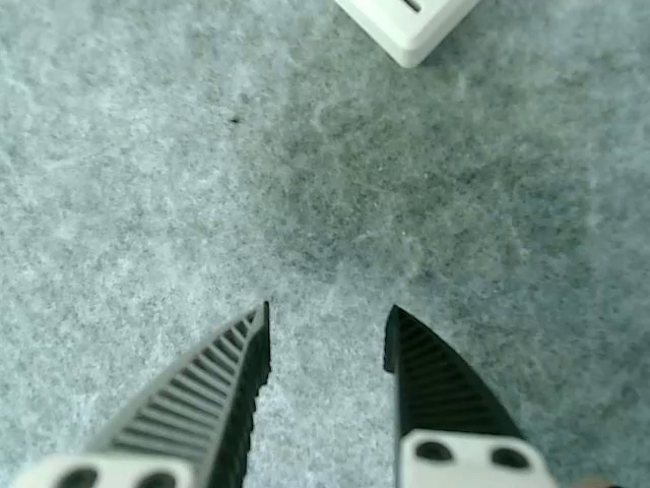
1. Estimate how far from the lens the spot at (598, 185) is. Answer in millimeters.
Roughly 127 mm
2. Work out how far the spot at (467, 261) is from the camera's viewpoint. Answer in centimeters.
Roughly 14 cm
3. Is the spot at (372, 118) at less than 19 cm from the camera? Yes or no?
Yes
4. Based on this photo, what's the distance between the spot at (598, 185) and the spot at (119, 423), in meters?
Roughly 0.13 m
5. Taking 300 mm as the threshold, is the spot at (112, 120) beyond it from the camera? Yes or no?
No
